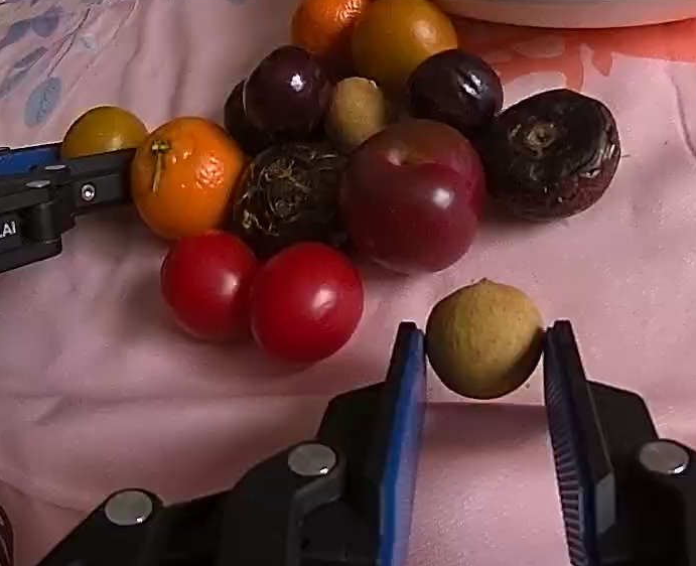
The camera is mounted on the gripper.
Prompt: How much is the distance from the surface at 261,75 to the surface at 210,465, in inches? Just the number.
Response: 4.5

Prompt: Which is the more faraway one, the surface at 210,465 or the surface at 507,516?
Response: surface at 210,465

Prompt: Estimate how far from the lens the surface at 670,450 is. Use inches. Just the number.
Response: 3.0

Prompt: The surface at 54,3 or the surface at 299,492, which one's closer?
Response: surface at 299,492

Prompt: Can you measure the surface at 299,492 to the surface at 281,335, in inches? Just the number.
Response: 3.1

